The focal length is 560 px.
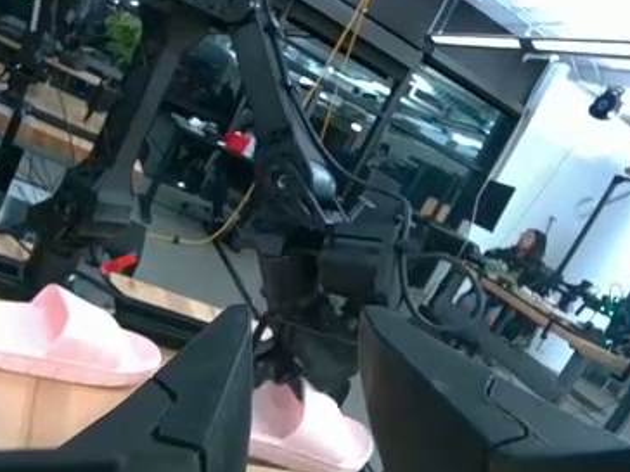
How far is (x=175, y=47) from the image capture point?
582 mm

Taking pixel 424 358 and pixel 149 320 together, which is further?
pixel 149 320

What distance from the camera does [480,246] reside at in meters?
4.362

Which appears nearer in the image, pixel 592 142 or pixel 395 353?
pixel 395 353

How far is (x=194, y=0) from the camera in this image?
21.66 inches

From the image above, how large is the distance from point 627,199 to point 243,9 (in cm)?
433.9

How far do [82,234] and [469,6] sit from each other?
473.7cm

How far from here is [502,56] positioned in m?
4.812

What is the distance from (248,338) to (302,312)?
17.20 inches

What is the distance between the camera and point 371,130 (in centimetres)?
452.5

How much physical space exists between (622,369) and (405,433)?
3.601 m

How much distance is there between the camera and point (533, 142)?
489.3 cm

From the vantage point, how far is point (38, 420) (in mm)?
454

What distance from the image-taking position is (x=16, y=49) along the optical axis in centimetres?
176.9

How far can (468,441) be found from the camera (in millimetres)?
68

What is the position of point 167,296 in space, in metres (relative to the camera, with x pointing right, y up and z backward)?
(-0.222, -0.090, -0.826)

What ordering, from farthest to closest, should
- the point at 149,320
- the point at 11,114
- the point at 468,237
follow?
the point at 468,237
the point at 11,114
the point at 149,320

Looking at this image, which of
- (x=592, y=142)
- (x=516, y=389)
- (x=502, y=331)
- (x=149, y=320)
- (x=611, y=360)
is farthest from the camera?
(x=592, y=142)

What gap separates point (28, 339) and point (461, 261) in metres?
3.909

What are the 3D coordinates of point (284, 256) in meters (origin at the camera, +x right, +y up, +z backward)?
(-0.028, -0.018, -0.503)

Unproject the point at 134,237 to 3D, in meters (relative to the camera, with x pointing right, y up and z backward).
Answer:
(-0.232, -0.002, -0.702)

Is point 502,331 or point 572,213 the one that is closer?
point 502,331

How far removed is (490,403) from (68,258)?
632 millimetres
